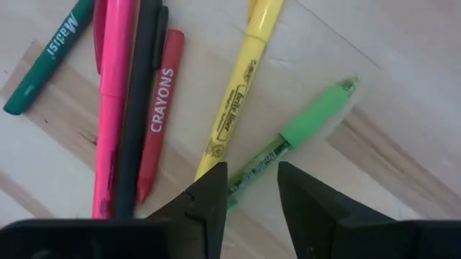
Query: Please determine how far apart the yellow highlighter at (241, 85) and the red crayon at (160, 108) are. (Unit: inches) Digits only.
Result: 1.6
Query: What is the direct line distance between the green pen at (302, 123) and the pink marker at (112, 93)? (Unit: inches) Digits only.
Result: 3.6
Query: Looking at this picture, how long is the red crayon? (Unit: inches) Digits only.
Result: 3.5
Query: How far is the yellow highlighter from me, looking through this camera? (Unit: inches) Digits only.
Result: 4.3
